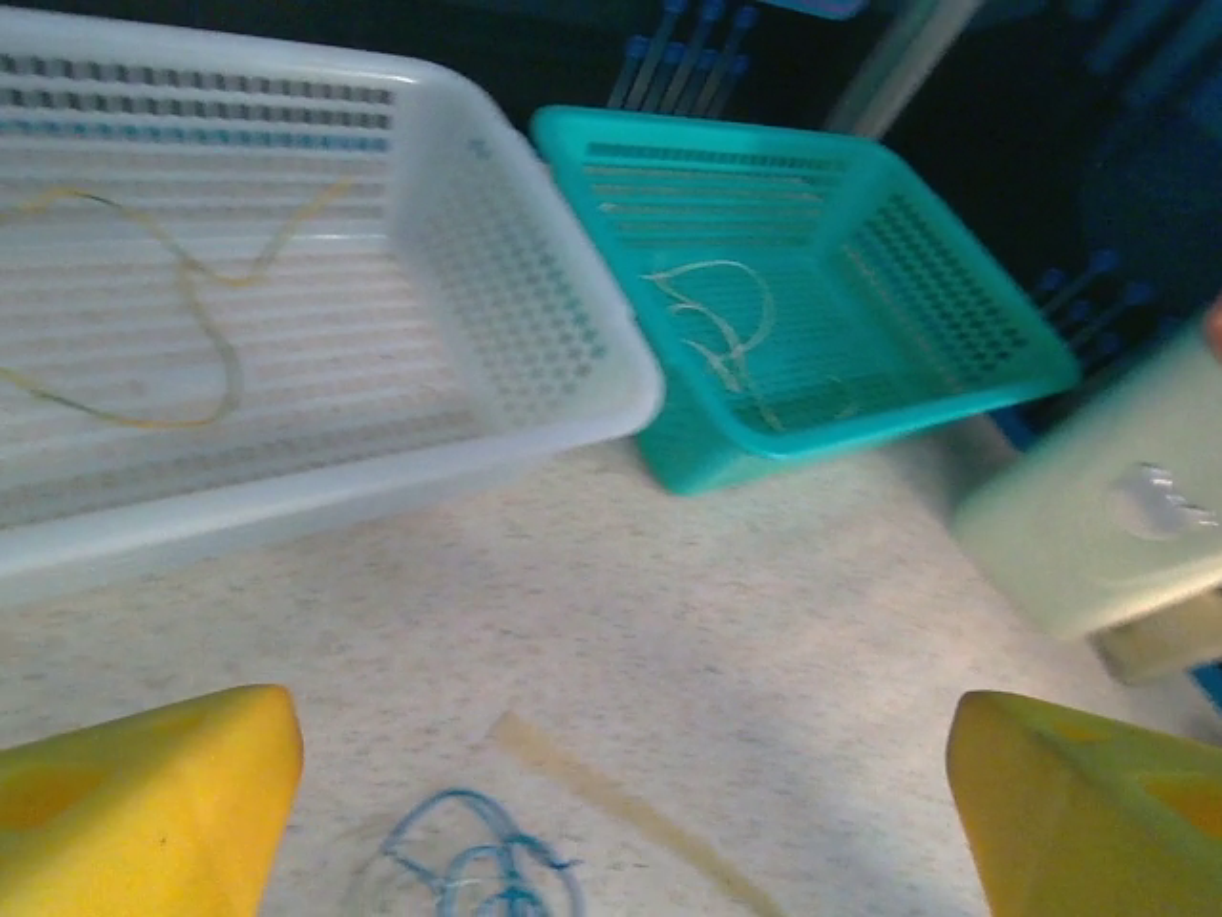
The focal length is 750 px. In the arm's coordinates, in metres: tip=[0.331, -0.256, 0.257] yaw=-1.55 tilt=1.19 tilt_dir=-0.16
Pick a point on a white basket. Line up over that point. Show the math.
White basket: pixel (440, 339)
Where the gripper would land: below the image
Error right in the image ~ -0.017 m
Error up in the image ~ 0.297 m
Image right, in the arm's axes = (cos(yaw), sin(yaw)) = (cos(-1.55), sin(-1.55)) = (0.021, -1.000)
Image up, in the arm's axes = (-sin(yaw), cos(yaw)) = (1.000, 0.021)
Move = error right * image right + error up * image up = -0.017 * (0.021, -1.000) + 0.297 * (1.000, 0.021) = (0.297, 0.023) m
New position = tip + move = (0.331, -0.256) + (0.297, 0.023) = (0.628, -0.233) m
Distance to move = sqrt(0.297**2 + 0.023**2) = 0.298 m
Lined up already (within 0.02 m)? 0.298 >= 0.02, so no
